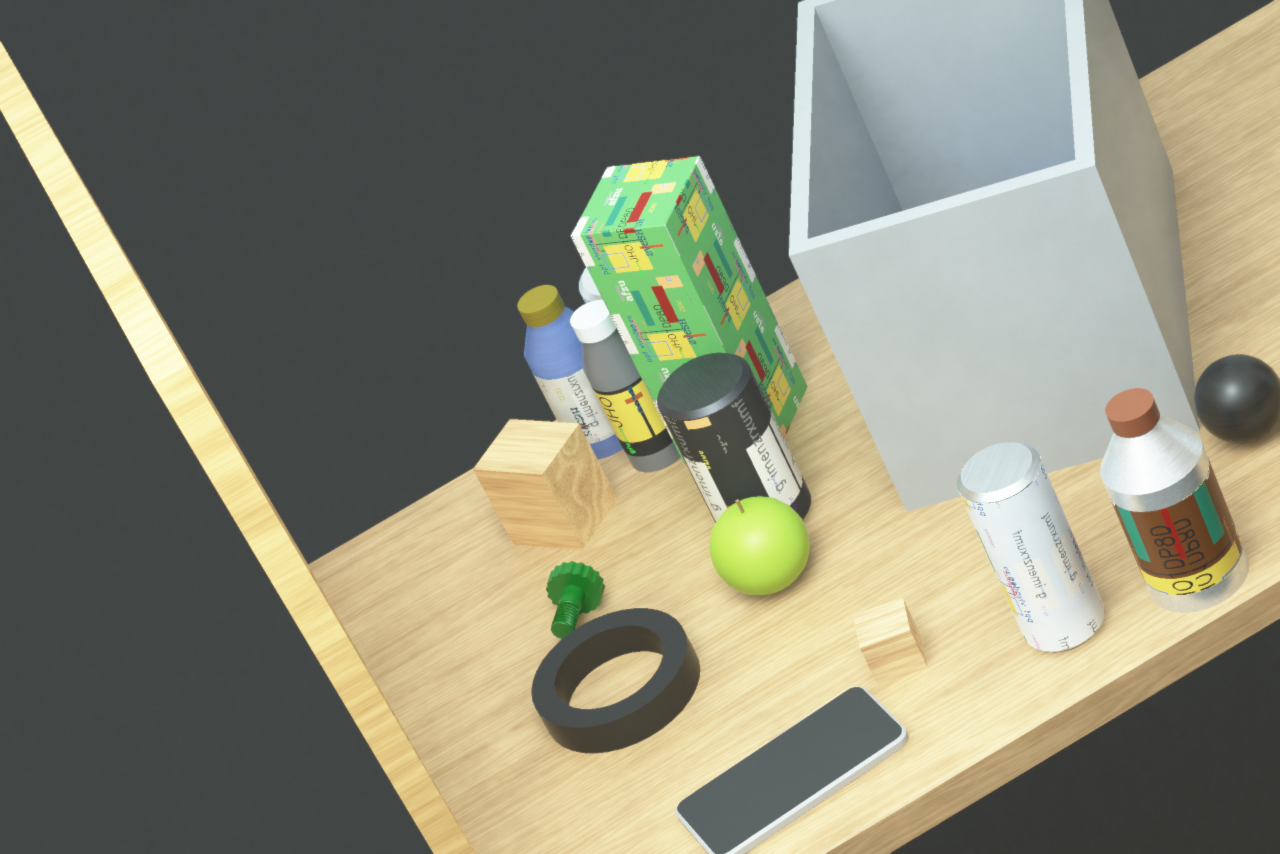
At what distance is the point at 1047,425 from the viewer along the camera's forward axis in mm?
2429

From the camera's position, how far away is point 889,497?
2498mm

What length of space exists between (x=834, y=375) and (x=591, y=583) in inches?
9.82

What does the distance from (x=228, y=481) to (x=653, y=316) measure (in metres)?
0.59

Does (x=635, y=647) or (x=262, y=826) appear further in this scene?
(x=262, y=826)

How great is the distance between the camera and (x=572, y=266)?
4.03 m

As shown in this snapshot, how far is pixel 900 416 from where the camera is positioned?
243.0cm

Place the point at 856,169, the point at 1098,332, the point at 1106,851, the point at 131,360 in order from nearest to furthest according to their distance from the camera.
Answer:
the point at 1098,332, the point at 856,169, the point at 1106,851, the point at 131,360

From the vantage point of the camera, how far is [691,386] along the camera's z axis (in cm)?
246.5

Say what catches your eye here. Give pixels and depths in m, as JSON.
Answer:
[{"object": "bottle", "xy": [1170, 507], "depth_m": 2.245}, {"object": "bolt", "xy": [573, 594], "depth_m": 2.507}]

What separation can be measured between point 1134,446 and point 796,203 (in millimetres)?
296

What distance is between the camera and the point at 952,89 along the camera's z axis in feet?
8.58

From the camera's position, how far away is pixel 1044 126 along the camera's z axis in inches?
103.53

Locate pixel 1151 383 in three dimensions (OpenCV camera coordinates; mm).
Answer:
(327, -28, 2403)

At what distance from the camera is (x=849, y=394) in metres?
2.60

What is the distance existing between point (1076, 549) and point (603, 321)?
16.68 inches

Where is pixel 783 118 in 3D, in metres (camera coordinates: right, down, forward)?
(0.156, -0.336, 4.097)
